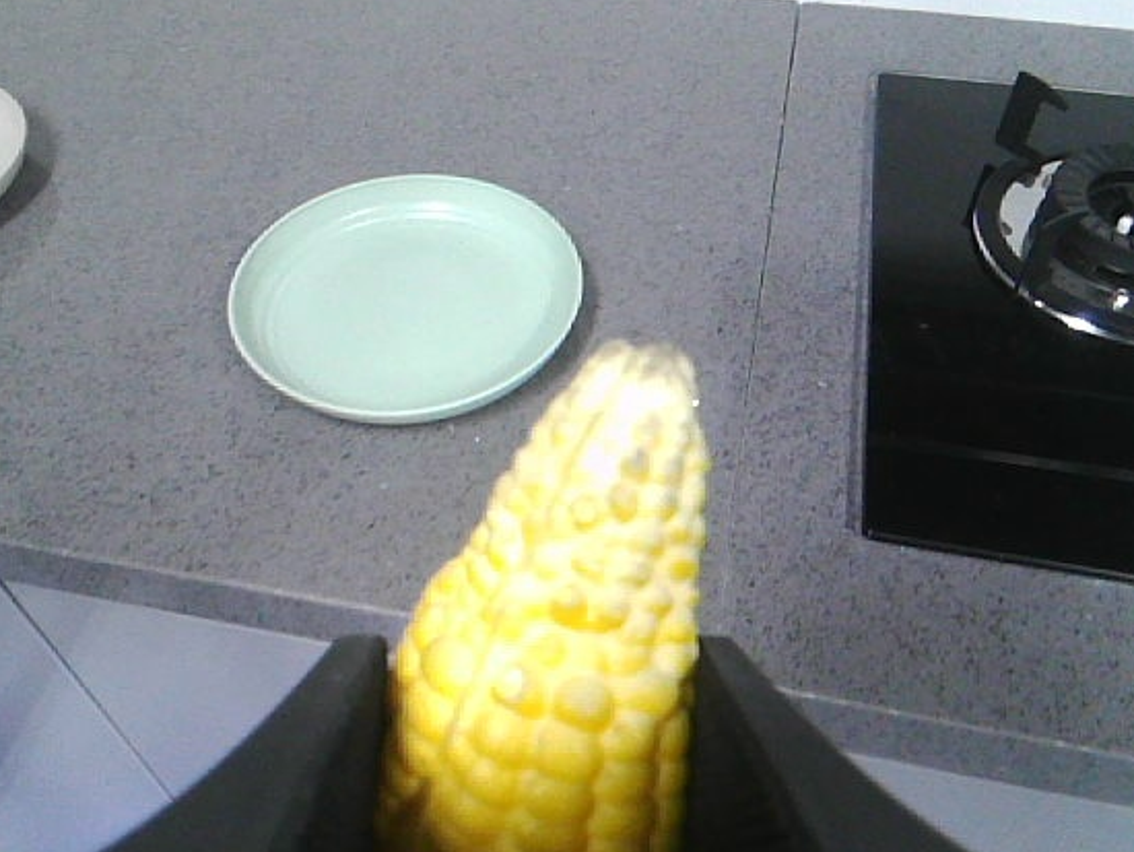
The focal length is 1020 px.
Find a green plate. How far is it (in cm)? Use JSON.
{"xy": [403, 298], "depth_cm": 61.8}
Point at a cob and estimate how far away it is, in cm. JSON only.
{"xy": [530, 807], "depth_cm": 10.2}
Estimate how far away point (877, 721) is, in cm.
45.4
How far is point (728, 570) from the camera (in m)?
0.498
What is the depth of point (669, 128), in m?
0.727
